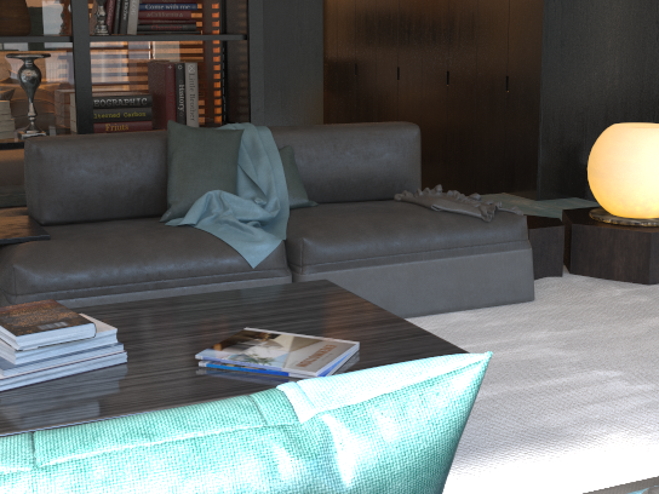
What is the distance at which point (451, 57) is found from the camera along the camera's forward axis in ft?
24.6

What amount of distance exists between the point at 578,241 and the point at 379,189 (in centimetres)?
92

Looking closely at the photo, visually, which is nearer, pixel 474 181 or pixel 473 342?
pixel 473 342

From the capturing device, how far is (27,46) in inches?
229

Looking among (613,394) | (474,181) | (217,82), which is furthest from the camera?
(474,181)

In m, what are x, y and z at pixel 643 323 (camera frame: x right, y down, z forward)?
(1.17, 0.29, 4.00)

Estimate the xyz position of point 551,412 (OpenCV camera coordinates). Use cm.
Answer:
(65, 48, 313)

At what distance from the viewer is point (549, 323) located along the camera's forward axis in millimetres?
4016

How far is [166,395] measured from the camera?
236 cm

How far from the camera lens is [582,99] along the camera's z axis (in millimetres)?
6734

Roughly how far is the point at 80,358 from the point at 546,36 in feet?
15.4

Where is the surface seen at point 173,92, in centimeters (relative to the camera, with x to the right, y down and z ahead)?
(-84, -84, 582)

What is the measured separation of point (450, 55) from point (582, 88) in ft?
3.73

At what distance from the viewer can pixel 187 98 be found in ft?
19.3

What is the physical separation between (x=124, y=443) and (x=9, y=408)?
1.48 meters

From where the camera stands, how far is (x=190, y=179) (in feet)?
13.2

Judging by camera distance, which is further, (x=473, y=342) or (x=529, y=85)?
(x=529, y=85)

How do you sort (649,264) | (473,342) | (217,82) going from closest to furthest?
(473,342)
(649,264)
(217,82)

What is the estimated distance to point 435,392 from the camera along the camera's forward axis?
955mm

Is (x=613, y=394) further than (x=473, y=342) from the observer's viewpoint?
No

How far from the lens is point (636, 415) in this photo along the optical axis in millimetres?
3092

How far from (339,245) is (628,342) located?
1.08 metres

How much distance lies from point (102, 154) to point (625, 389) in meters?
2.09
